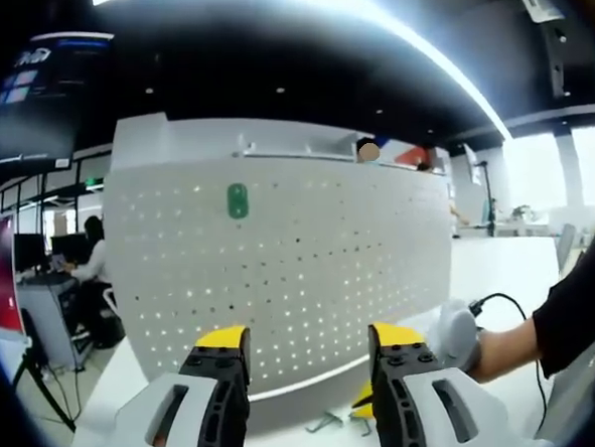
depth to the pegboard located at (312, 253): 30 centimeters
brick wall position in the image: Not in this picture
